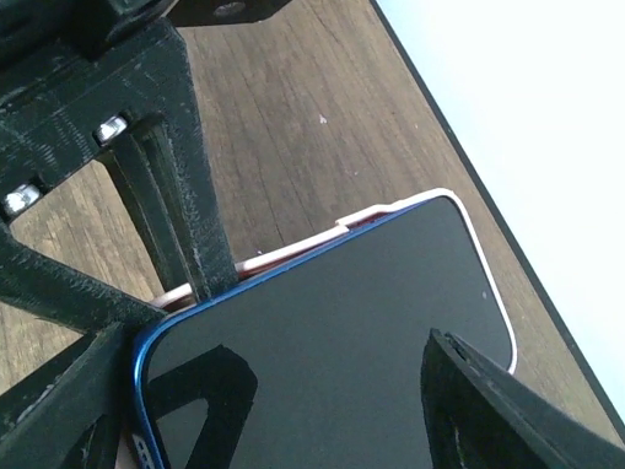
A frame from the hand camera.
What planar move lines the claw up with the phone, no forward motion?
0.0 inches left and 0.6 inches down.
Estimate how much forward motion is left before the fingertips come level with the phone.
Something like 0.4 inches.
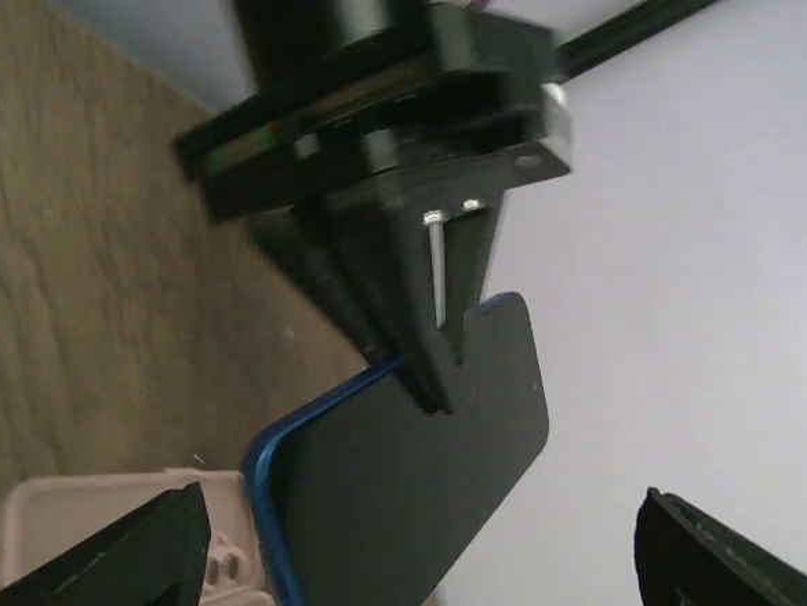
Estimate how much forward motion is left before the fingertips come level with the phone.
Something like 1.6 inches.
